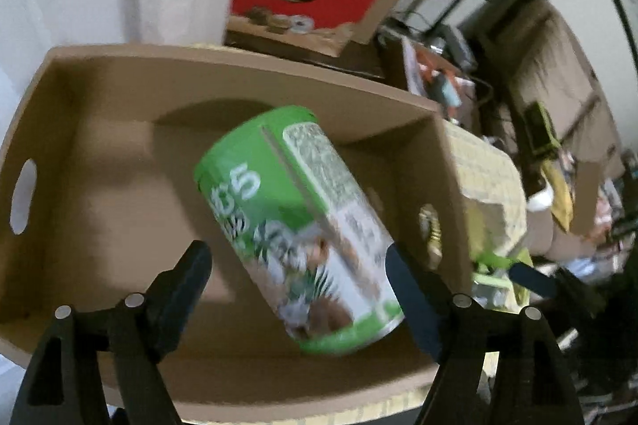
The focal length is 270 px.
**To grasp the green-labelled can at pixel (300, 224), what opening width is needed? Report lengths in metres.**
About 0.084 metres.

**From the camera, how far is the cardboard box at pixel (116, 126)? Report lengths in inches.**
About 8.7 inches.

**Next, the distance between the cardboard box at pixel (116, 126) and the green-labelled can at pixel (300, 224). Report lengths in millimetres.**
About 206 millimetres.

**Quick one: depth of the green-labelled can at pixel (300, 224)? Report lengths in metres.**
About 0.144 metres.

